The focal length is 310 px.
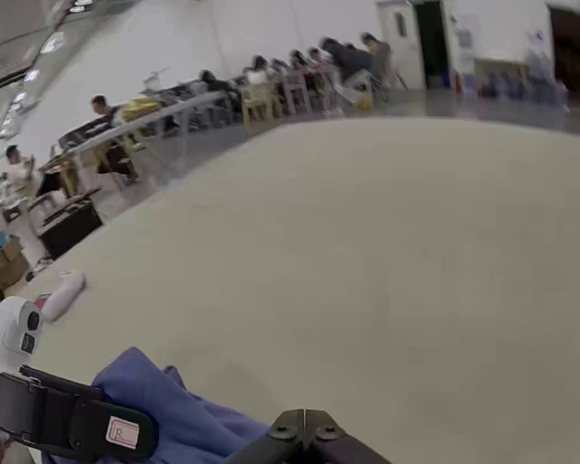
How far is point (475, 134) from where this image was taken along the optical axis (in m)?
0.872

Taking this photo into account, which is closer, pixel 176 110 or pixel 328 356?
pixel 328 356

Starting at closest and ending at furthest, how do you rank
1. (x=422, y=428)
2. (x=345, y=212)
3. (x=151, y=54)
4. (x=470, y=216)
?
(x=422, y=428), (x=470, y=216), (x=345, y=212), (x=151, y=54)

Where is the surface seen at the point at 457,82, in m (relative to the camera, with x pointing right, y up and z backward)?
(3.341, 3.171, -5.354)

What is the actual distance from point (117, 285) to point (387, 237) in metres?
0.479

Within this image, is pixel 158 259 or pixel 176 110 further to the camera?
pixel 176 110

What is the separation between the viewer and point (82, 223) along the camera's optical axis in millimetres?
1569

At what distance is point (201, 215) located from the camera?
0.693m

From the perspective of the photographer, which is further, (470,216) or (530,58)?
(530,58)

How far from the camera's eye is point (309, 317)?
34.1 cm

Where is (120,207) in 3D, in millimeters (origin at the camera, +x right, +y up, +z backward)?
(-1734, 291, -2909)

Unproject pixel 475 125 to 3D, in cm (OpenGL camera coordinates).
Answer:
(67.0, 41.4, -97.6)

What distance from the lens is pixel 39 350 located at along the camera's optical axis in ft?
1.297

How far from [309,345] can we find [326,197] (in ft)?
1.226

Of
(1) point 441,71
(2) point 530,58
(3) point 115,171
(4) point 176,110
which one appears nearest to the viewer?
(4) point 176,110

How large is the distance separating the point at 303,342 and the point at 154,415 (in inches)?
6.53

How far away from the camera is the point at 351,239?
47.0cm

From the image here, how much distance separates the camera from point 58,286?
0.579 m

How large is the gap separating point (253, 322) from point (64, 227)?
5.441 ft

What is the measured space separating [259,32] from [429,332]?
28.181ft

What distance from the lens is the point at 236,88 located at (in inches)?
223.55

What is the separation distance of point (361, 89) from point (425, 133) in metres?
4.081

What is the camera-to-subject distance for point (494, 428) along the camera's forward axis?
176 mm
